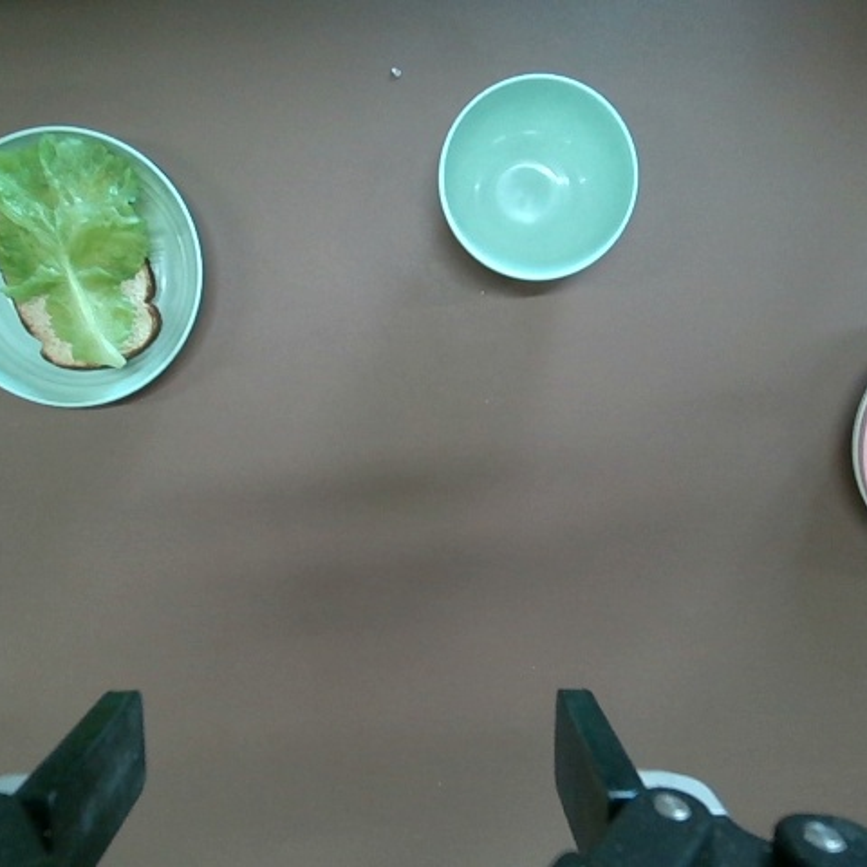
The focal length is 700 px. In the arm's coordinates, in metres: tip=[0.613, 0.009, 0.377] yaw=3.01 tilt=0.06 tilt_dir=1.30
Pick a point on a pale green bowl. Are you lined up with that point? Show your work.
Pale green bowl: pixel (539, 176)
Where the gripper would land: (387, 448)
Offset right in the image ≈ 0.113 m
Offset up in the image ≈ 0.199 m
Image right, in the arm's axes = (cos(yaw), sin(yaw)) = (cos(3.01), sin(3.01)) = (-0.991, 0.131)
Image up, in the arm's axes = (-sin(yaw), cos(yaw)) = (-0.131, -0.991)
Move = offset right × image right + offset up × image up = 0.113 × (-0.991, 0.131) + 0.199 × (-0.131, -0.991) = (-0.138, -0.182) m
Goal = tip + move = (0.613, 0.009) + (-0.138, -0.182) = (0.475, -0.173) m
Distance to move = √((-0.138)² + (-0.182)²) = 0.228 m
Lined up (within 0.02 m)? 0.228 ≥ 0.02, so no
